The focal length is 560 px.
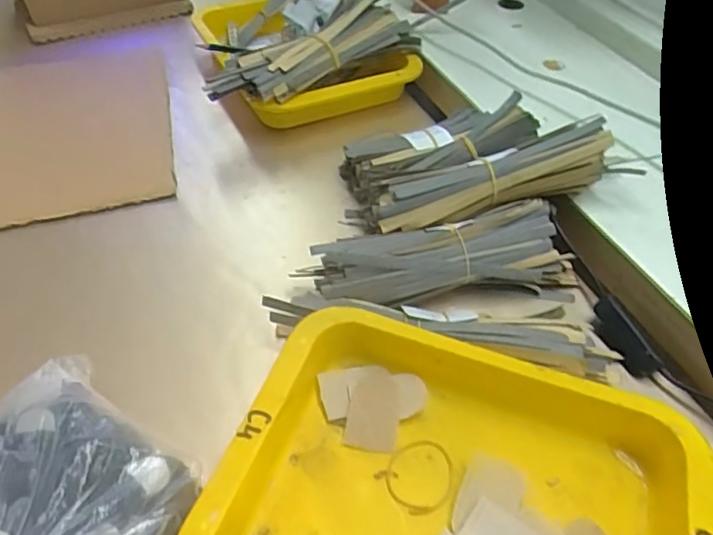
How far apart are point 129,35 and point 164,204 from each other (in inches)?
12.86

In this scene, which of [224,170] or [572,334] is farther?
[224,170]

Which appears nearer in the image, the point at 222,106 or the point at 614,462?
the point at 614,462

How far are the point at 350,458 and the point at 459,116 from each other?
339 millimetres

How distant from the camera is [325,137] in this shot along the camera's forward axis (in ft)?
1.897

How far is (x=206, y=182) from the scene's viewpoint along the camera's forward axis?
53.7cm

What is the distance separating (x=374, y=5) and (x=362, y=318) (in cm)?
36.8

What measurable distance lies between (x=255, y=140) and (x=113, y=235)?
173mm

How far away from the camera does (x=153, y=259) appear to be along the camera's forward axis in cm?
47.5

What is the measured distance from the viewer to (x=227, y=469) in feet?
1.004

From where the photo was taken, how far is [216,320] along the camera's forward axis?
16.73 inches

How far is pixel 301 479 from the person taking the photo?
1.111 ft

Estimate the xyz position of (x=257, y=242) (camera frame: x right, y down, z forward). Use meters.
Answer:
(-0.083, -0.021, 0.470)

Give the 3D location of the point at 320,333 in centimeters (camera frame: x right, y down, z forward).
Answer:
(-2.4, 4.3, 36.7)

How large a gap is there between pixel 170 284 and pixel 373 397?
199 millimetres

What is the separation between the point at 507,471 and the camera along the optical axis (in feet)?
1.075

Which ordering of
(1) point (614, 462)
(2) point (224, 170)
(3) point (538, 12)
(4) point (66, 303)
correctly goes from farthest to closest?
(3) point (538, 12)
(2) point (224, 170)
(4) point (66, 303)
(1) point (614, 462)

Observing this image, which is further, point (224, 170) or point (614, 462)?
point (224, 170)

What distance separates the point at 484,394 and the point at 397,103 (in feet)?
1.170

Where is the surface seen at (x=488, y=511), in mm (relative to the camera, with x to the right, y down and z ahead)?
(73, 136, 312)

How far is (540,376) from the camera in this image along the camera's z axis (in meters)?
0.348

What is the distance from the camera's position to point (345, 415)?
0.364 m

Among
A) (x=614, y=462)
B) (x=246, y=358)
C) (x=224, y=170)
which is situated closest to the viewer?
(x=614, y=462)
